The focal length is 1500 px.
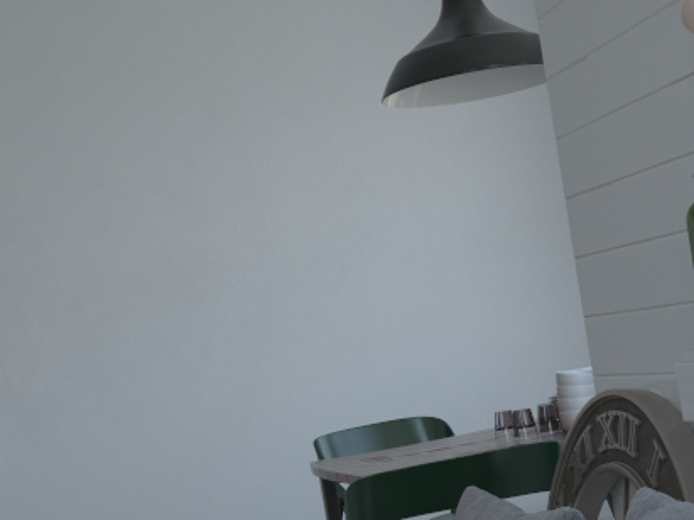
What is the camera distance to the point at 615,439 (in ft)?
11.3

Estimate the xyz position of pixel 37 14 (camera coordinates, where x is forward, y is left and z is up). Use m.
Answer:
(8.75, 1.74, 1.37)

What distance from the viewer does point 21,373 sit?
28.1ft

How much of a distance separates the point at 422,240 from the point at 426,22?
131 cm

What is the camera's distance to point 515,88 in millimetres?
5494

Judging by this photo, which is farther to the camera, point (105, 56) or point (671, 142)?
point (105, 56)

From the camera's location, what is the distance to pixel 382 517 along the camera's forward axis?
4.01 m

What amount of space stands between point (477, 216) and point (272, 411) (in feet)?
5.66

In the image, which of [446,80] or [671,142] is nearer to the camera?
[671,142]

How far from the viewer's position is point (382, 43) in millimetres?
9158

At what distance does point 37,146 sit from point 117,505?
2094mm

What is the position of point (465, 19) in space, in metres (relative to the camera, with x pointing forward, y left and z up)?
(5.12, -0.40, 0.80)

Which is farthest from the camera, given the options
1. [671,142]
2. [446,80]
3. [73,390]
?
[73,390]

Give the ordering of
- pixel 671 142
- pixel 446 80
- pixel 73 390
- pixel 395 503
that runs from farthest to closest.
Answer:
pixel 73 390, pixel 446 80, pixel 395 503, pixel 671 142

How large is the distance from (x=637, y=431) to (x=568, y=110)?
0.82m

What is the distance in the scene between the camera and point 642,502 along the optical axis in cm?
243

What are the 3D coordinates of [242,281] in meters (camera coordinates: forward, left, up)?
(8.85, 0.61, -0.13)

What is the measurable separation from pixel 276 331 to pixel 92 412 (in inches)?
46.0

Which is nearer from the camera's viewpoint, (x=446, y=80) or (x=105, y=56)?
(x=446, y=80)

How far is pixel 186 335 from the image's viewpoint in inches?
345

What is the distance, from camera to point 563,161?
372 cm

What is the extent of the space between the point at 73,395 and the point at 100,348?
31cm

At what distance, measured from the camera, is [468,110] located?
9.23m
